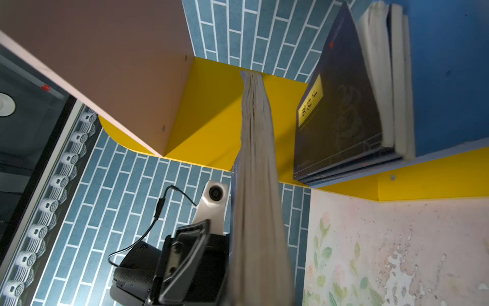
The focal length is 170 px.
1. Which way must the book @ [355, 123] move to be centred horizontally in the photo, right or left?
left
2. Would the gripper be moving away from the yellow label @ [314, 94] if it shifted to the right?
no
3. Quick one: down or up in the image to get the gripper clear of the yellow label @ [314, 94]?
down
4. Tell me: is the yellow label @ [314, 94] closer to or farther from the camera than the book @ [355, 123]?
farther
